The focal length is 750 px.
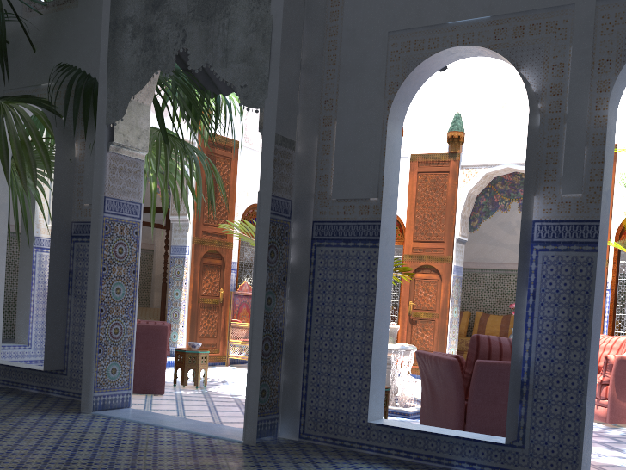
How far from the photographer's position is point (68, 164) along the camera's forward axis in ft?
15.8

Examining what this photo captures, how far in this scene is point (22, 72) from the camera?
5224mm

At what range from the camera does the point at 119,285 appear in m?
4.34

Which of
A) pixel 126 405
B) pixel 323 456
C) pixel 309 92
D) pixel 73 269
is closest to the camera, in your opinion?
pixel 323 456

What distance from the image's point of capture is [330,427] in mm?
3616

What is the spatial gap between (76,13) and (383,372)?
10.1 ft

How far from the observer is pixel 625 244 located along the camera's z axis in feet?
22.5

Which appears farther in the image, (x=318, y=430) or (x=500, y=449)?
(x=318, y=430)

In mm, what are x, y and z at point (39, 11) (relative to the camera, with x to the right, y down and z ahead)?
(-1781, -1436, 5190)

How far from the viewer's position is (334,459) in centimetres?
331

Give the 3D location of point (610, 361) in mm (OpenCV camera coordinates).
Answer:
(2249, 955, 5557)

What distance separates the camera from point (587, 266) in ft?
9.95

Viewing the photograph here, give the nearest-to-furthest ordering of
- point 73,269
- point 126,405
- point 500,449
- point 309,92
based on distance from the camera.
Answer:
point 500,449 → point 309,92 → point 126,405 → point 73,269

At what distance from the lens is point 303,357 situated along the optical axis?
12.3 feet

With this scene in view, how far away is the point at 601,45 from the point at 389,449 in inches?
77.3

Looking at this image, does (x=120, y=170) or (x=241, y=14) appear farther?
(x=120, y=170)

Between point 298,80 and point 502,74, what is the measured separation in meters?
4.90

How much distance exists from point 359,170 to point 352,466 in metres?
1.41

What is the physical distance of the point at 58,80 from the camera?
5.01 meters

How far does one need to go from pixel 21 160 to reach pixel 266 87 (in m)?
1.92

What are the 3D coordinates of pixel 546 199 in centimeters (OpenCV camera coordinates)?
(98, -15, 316)

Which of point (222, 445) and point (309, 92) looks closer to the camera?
point (222, 445)

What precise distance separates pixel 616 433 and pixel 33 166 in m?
4.32
